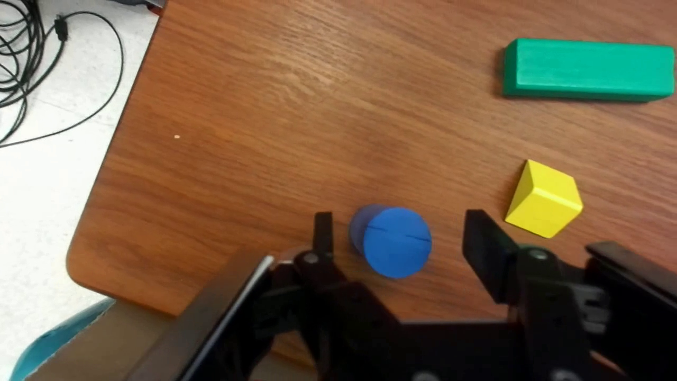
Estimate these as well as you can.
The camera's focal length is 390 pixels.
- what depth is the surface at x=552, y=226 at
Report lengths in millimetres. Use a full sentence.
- The camera's distance to the surface at x=552, y=226 comes out to 213 millimetres.
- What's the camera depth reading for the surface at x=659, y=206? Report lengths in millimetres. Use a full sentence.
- Looking through the camera, the surface at x=659, y=206 is about 229 millimetres away.
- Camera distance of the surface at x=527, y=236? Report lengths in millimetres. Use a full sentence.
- The distance between the lens and the surface at x=527, y=236 is 224 millimetres.
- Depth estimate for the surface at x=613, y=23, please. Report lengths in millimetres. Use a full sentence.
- The camera is separated from the surface at x=613, y=23 by 232 millimetres.
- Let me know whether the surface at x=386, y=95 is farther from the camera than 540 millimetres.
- No
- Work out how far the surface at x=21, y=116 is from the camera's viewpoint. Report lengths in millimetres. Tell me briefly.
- The camera depth at the surface at x=21, y=116 is 965 millimetres.
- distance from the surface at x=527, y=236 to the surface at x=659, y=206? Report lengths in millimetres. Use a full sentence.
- Measured in 3D, the distance from the surface at x=527, y=236 to the surface at x=659, y=206 is 82 millimetres.
